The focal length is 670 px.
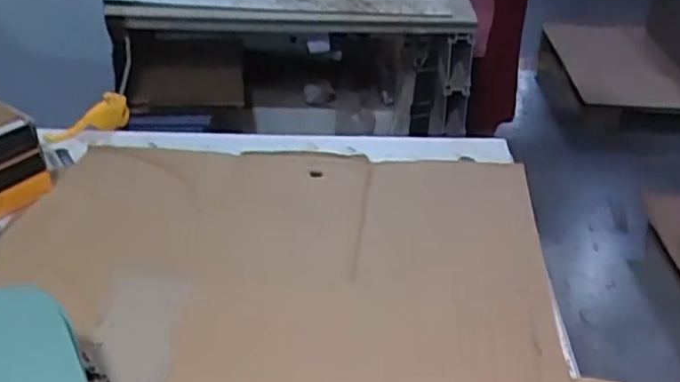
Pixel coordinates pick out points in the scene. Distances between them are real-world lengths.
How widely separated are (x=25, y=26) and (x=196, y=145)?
1.462 feet

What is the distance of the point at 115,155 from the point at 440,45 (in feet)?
2.336

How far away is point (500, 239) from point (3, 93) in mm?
934

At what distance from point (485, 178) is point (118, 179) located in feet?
1.635

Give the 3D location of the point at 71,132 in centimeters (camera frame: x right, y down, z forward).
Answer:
(-39.2, -8.3, 104.6)

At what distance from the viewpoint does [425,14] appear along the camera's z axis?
1.325 metres

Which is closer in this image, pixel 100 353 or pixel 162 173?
pixel 100 353

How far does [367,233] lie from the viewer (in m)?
0.937

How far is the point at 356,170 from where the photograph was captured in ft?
3.045

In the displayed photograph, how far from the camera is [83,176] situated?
36.73 inches

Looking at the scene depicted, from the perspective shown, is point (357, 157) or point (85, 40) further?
point (85, 40)

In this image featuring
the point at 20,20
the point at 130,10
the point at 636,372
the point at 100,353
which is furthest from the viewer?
the point at 636,372

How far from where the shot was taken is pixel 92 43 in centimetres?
129.2

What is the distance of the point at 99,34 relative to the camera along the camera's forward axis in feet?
4.207

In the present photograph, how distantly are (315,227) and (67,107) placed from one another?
2.173 feet

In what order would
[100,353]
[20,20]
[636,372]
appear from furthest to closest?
[636,372], [20,20], [100,353]

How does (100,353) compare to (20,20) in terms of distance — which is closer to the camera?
(100,353)

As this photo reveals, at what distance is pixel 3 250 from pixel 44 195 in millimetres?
94

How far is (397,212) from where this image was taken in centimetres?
93.1

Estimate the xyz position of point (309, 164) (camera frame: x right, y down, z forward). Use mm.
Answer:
(-38, -34, 911)

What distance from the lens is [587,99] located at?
2428 mm

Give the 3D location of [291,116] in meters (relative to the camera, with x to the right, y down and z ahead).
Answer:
(-0.127, -0.200, 1.868)

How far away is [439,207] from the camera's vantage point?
0.926m
